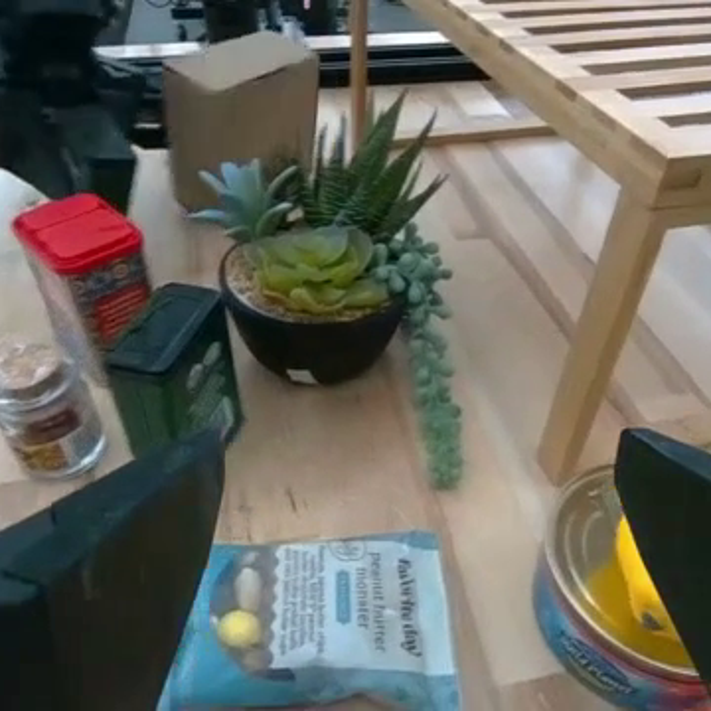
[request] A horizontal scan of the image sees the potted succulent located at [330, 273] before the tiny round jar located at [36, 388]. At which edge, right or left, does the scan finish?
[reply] left
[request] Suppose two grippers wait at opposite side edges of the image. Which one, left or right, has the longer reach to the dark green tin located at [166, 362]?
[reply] right
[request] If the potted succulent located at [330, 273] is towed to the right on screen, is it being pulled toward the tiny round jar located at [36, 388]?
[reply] no
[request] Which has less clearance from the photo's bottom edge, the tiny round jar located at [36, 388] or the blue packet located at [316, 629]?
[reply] the blue packet
